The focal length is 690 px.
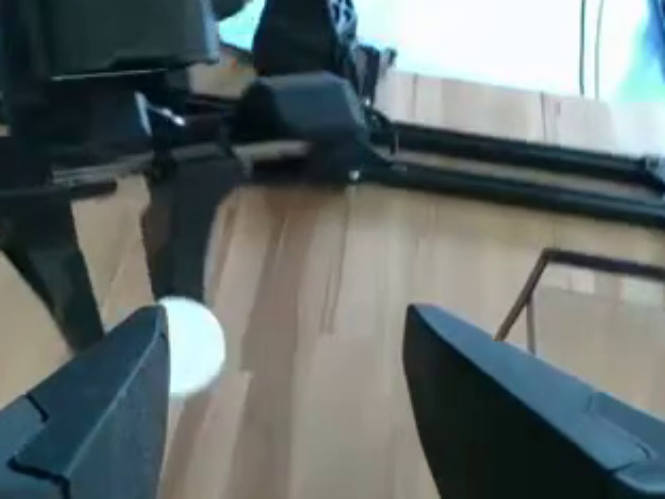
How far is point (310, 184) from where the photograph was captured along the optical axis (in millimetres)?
661

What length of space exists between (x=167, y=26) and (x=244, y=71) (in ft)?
1.871

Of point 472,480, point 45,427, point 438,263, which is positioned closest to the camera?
point 45,427

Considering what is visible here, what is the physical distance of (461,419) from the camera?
0.295 feet

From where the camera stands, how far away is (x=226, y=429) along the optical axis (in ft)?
1.644

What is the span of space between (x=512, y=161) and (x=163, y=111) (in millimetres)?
526

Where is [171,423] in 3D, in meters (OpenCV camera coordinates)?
(-0.117, 0.126, 0.497)

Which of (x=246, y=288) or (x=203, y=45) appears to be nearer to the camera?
(x=203, y=45)

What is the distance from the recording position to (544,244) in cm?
64.9

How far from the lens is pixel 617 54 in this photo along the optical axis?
2.359 meters

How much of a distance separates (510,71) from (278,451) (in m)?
1.965

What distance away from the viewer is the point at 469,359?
0.287ft

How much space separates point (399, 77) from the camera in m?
0.777

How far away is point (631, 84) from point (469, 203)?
6.043 ft

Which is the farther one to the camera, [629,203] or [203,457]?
[629,203]

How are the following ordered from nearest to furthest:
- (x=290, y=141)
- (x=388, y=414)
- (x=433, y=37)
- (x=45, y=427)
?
(x=45, y=427) < (x=290, y=141) < (x=388, y=414) < (x=433, y=37)

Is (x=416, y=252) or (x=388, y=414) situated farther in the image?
(x=416, y=252)

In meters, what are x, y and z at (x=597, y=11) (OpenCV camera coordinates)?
(0.912, -0.829, 2.502)

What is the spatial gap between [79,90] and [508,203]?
1.733 ft

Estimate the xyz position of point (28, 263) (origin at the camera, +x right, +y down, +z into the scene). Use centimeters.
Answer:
(-9.7, 0.5, 21.1)

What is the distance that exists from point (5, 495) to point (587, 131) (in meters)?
0.765

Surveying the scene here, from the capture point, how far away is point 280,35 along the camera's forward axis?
591 mm

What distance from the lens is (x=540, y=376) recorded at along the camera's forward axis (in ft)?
0.275
